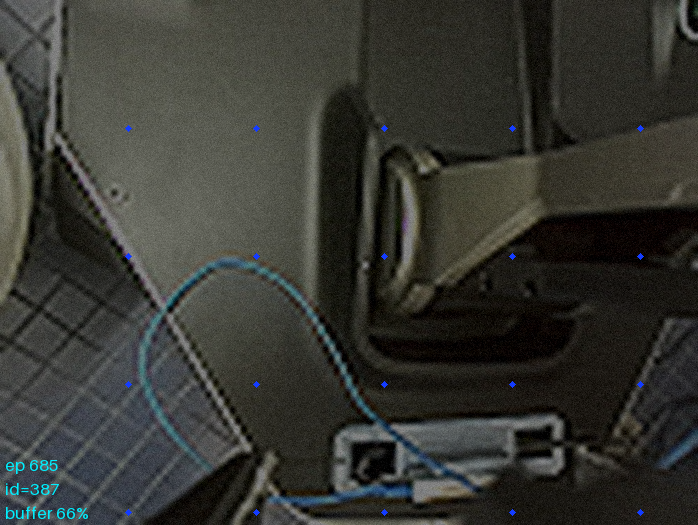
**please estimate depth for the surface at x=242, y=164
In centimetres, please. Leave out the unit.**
38.1

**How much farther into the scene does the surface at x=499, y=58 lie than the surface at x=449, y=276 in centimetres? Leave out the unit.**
20.6

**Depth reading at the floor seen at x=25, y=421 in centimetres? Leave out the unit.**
60.4

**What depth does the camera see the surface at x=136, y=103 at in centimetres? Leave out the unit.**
36.0

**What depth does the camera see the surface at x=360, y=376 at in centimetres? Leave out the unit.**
39.4

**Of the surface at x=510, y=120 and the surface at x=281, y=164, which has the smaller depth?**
surface at x=281, y=164

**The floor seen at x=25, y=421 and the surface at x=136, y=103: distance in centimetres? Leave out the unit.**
46.9

